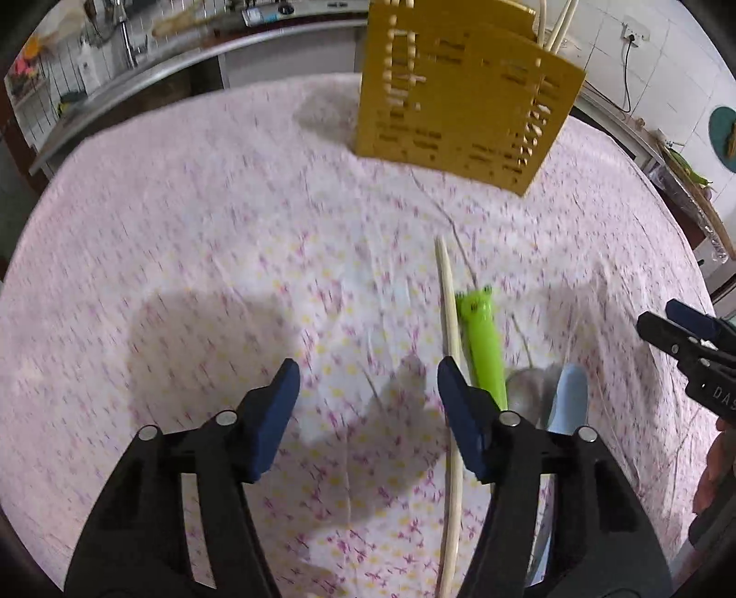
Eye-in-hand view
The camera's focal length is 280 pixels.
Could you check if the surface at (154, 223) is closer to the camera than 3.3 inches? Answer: no
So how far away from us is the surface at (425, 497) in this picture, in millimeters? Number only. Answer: 107
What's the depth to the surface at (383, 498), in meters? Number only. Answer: 0.106
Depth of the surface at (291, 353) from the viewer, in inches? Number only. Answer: 5.3
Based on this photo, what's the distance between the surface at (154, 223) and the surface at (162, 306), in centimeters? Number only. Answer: 7.4
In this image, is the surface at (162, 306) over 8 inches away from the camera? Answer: no
